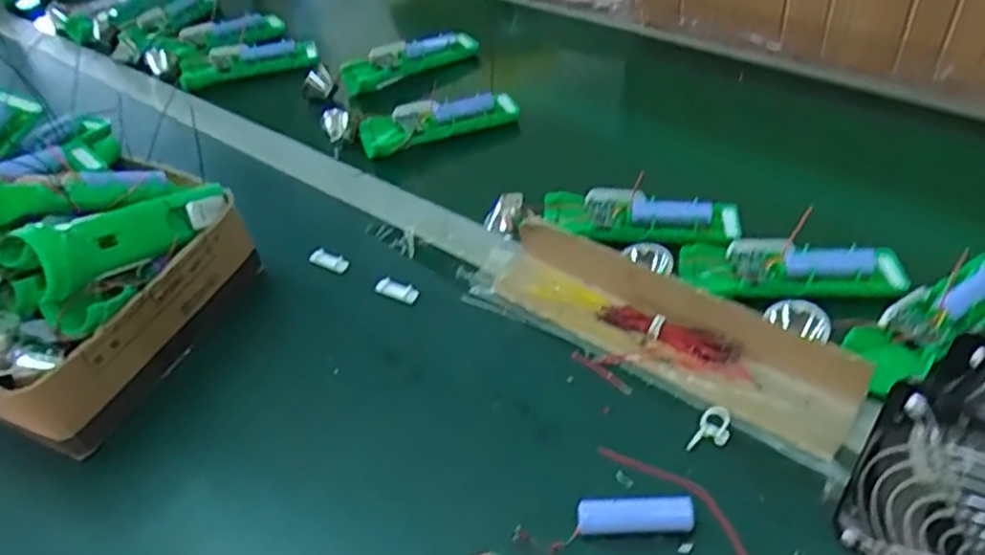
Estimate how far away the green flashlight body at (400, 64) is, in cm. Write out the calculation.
Opposite edges: (341, 82), (471, 36)
Real size ≈ 16.6 cm
Apparent size = √((471 - 341)² + (82 - 36)²) = 138 px
Focal length ≈ 740 px
Distance = focal length · real size / apparent size = 740 · 16.6 / 138 = 89.0 cm
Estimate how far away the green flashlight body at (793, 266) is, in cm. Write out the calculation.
Opposite edges: (677, 269), (905, 270)
Real size ≈ 17.8 cm
Apparent size = √((905 - 677)² + (270 - 269)²) = 228 px
Distance = focal length · real size / apparent size = 740 · 17.8 / 228 = 57.8 cm
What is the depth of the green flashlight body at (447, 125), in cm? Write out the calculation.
Opposite edges: (359, 140), (512, 98)
Real size ≈ 16.7 cm
Apparent size = √((512 - 359)² + (140 - 98)²) = 159 px
Distance = focal length · real size / apparent size = 740 · 16.7 / 159 = 77.7 cm
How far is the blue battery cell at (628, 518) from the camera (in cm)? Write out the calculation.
Opposite edges: (576, 517), (694, 514)
Real size ≈ 7.0 cm
Apparent size = √((694 - 576)² + (517 - 514)²) = 118 px
Distance = focal length · real size / apparent size = 740 · 7.0 / 118 = 43.9 cm
